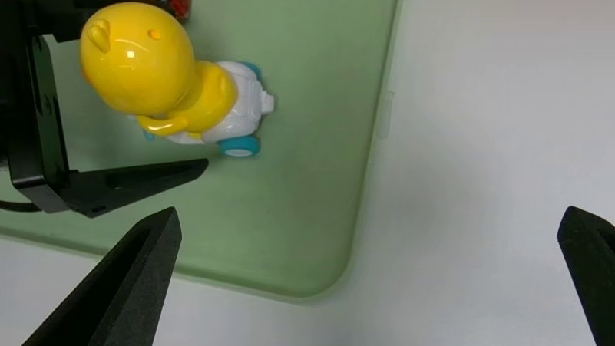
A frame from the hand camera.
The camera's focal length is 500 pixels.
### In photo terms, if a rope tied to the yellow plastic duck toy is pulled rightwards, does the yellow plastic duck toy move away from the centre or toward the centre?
Toward the centre.

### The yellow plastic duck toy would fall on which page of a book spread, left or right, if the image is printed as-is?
Left.

